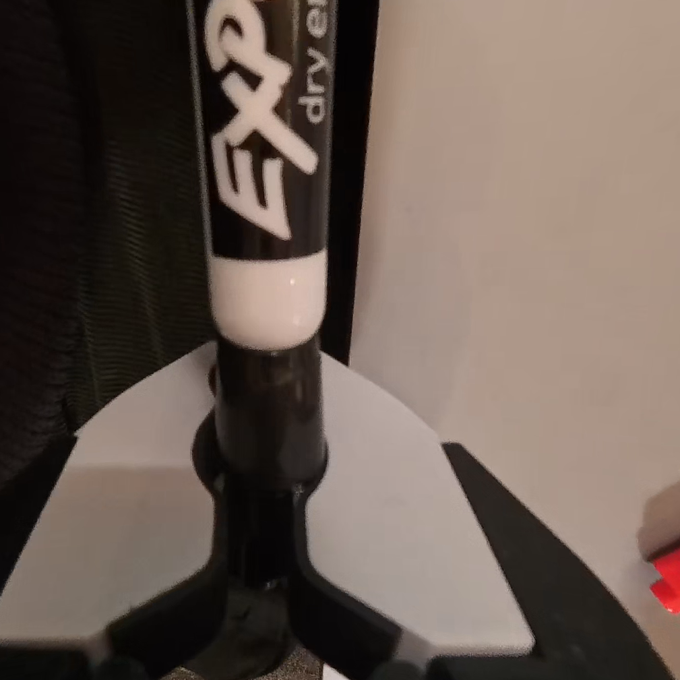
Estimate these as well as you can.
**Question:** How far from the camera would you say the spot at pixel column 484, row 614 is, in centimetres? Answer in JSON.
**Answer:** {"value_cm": 6.9}

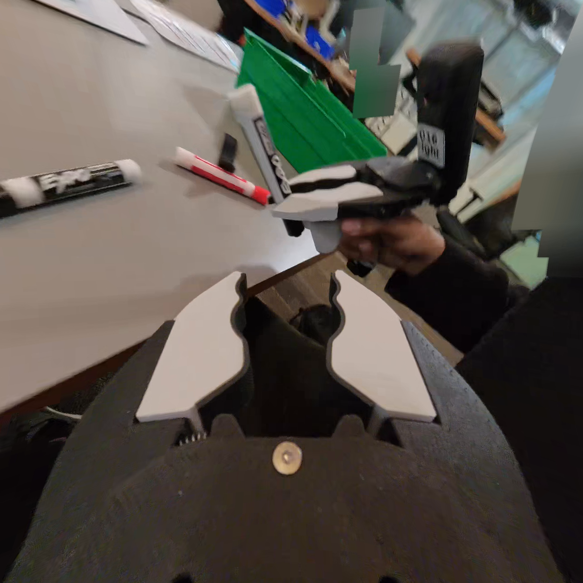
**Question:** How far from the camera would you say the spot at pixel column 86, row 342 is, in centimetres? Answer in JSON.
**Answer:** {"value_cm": 14.3}

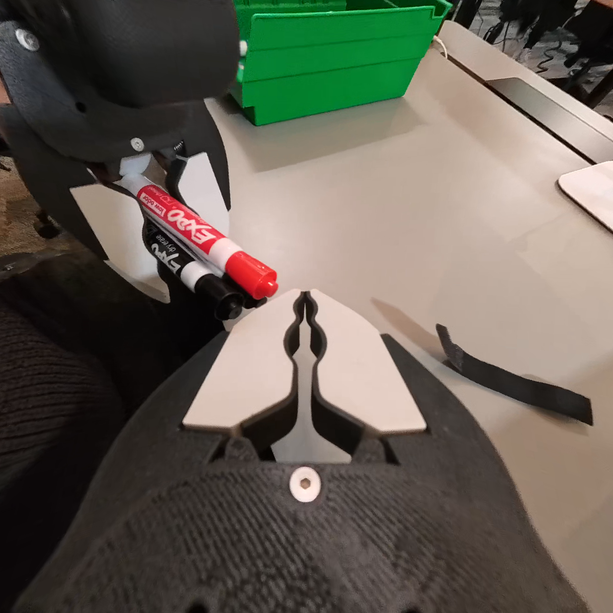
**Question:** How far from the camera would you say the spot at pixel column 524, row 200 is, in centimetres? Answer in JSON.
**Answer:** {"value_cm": 32.9}

